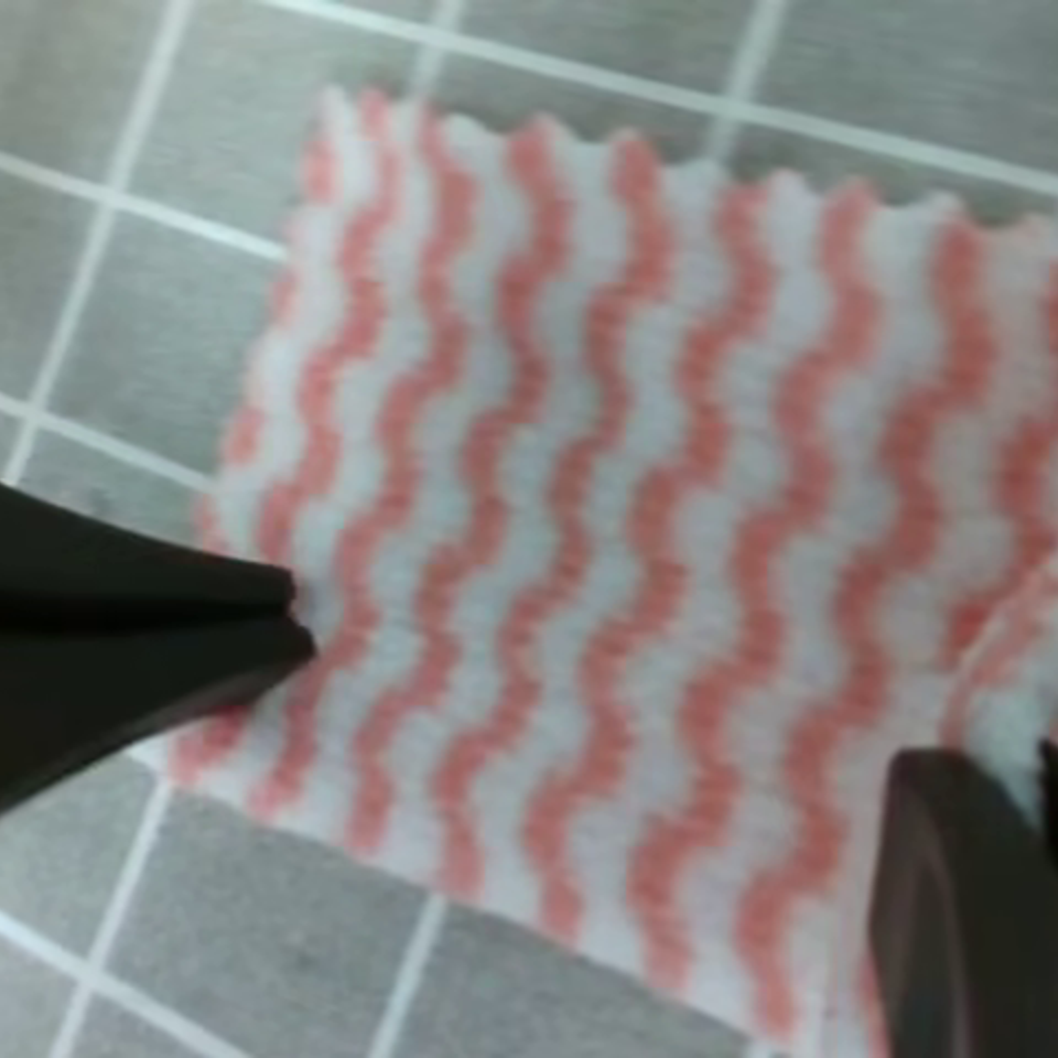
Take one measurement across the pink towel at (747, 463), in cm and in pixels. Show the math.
Real size ≈ 9.9 cm
Edges: (608, 961), (822, 195)
Apparent size = sqrt((822 - 608)^2 + (961 - 195)^2) = 795 px
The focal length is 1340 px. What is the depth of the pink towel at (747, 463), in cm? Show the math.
Depth = focal length * real size / apparent size = 1340 * 9.9 / 795 = 16.7 cm
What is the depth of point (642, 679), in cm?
16.9
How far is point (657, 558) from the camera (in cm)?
17.0
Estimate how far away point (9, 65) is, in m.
0.215
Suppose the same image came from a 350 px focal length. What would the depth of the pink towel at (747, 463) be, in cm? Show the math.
Depth = focal length * real size / apparent size = 350 * 9.9 / 795 = 4.4 cm
